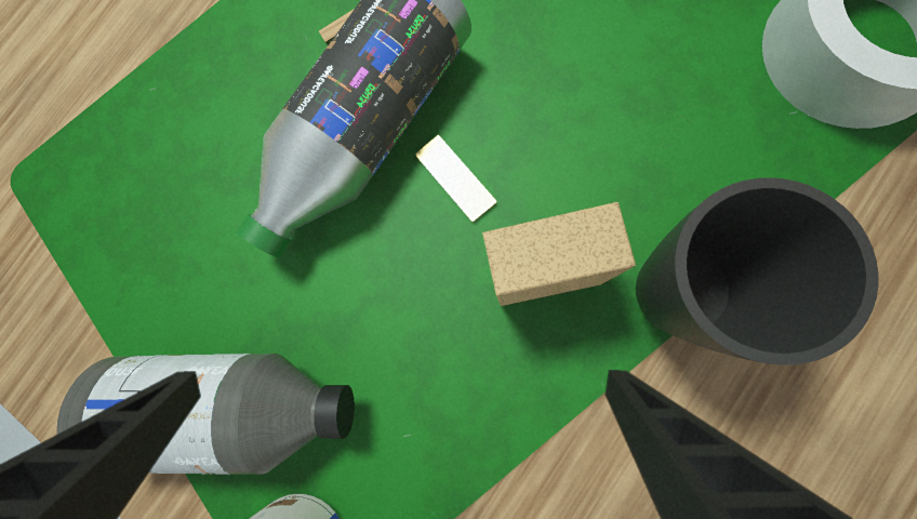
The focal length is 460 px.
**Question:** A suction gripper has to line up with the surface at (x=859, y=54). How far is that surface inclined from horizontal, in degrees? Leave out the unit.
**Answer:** 0

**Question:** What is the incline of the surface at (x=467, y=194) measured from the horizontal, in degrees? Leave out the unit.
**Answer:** 0

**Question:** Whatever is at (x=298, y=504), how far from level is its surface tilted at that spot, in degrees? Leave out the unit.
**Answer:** 90

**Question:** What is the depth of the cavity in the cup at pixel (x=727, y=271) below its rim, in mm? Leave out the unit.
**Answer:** 96

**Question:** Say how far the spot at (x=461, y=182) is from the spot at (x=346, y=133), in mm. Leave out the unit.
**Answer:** 84

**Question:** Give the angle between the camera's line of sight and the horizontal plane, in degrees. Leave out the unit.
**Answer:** 79

